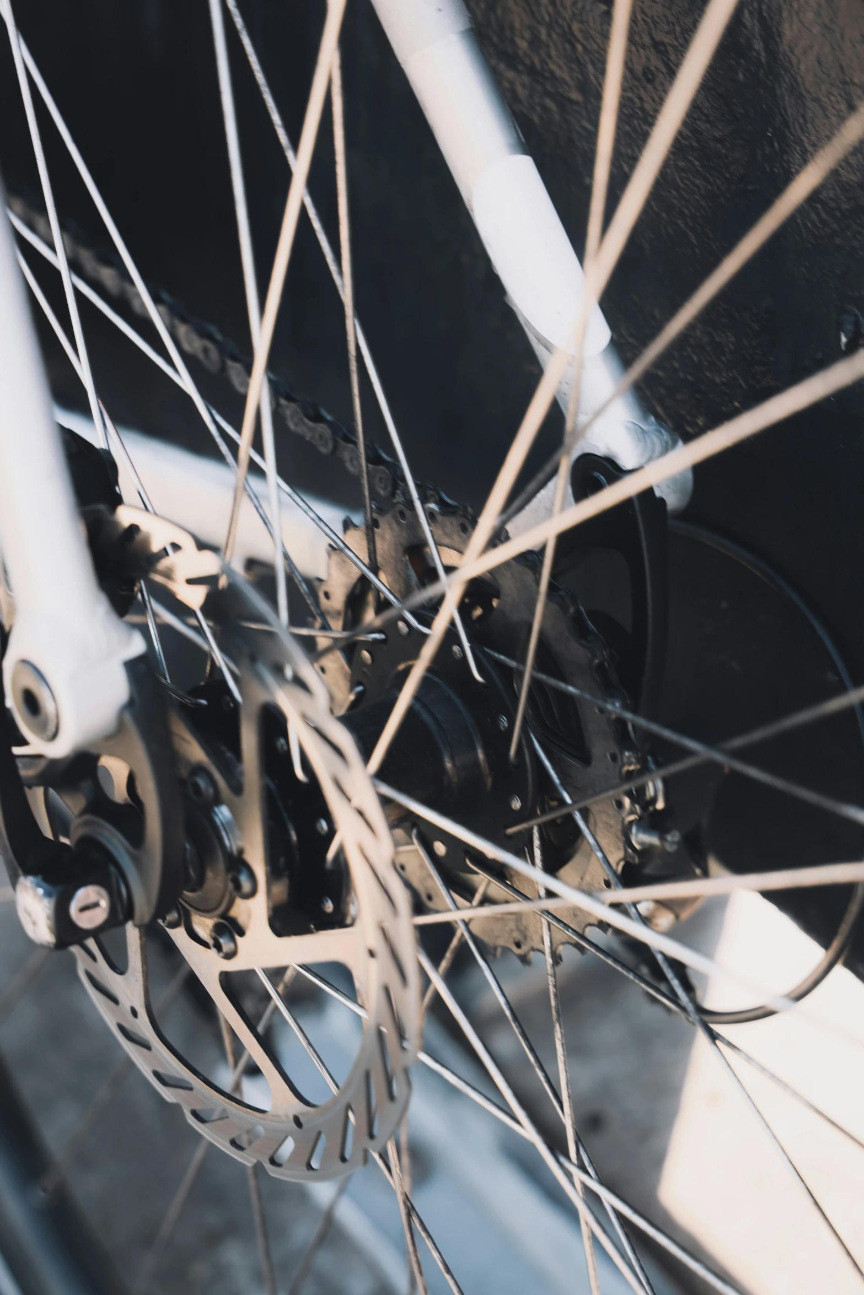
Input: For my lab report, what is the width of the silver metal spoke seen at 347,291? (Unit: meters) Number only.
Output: 0.002
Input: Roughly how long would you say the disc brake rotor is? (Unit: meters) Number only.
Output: 0.149
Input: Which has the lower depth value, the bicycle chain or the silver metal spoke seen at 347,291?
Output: silver metal spoke
